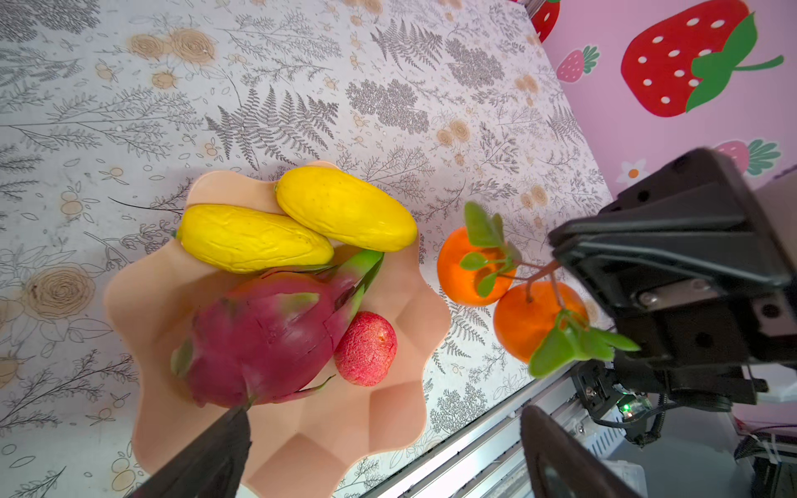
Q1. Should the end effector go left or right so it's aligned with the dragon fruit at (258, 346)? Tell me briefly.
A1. Left!

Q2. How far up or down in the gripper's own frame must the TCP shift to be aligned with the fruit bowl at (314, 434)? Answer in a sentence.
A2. The gripper should go 5.4 in down.

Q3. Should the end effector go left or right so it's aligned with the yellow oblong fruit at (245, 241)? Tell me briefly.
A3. Left!

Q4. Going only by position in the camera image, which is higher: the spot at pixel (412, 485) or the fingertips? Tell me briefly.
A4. The fingertips are higher in the camera image.

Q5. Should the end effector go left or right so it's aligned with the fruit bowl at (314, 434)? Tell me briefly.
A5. Left!

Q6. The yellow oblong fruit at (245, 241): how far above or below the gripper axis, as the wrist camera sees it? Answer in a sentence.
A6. I'd say 0.2 in up.

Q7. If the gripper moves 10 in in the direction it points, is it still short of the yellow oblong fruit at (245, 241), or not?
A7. No.

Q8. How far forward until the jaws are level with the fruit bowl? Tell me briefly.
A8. Close to 3.3 in.

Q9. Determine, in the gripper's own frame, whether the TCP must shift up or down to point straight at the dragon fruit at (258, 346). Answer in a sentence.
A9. You'd move down.

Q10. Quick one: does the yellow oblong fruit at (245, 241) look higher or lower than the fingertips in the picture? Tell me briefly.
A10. In the picture, the yellow oblong fruit at (245, 241) appears higher than the fingertips.

